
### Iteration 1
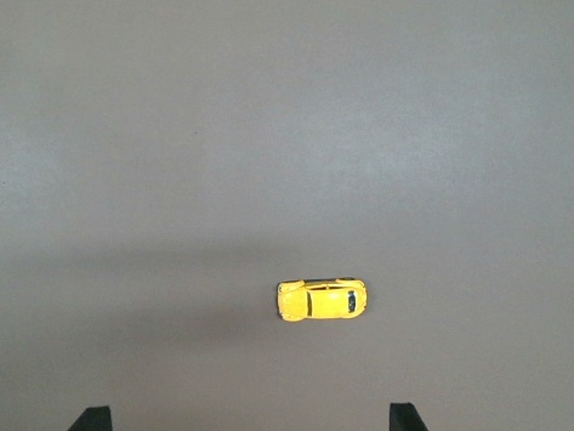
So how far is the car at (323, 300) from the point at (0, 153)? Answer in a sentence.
The Euclidean distance from the car at (323, 300) to the point at (0, 153) measures 0.437 metres.

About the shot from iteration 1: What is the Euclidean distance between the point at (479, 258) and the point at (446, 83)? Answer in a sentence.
Measured in 3D, the distance from the point at (479, 258) to the point at (446, 83) is 0.212 metres.


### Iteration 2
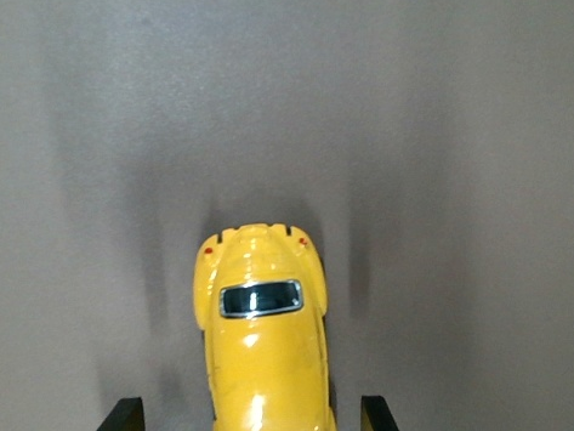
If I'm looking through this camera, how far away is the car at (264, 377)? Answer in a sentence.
The distance from the camera to the car at (264, 377) is 0.148 metres.

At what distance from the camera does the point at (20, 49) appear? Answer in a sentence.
In camera coordinates, the point at (20, 49) has a depth of 0.163 metres.

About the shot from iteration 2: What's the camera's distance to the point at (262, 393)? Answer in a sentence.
The point at (262, 393) lies at roughly 0.148 metres from the camera.

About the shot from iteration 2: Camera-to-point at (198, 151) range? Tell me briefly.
The depth of the point at (198, 151) is 0.172 metres.

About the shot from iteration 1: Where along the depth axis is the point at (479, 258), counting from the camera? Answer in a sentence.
Along the camera's viewing axis, the point at (479, 258) is 0.569 metres out.

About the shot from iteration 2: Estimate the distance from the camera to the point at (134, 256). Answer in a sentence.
From where the picture was taken, the point at (134, 256) is about 0.174 metres away.

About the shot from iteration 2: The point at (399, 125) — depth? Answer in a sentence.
Seen from the camera, the point at (399, 125) lies at a depth of 0.177 metres.

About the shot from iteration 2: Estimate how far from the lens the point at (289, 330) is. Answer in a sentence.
The estimated depth of the point at (289, 330) from the camera is 0.149 metres.

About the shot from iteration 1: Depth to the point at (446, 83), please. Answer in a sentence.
The photo places the point at (446, 83) at a depth of 0.558 metres.

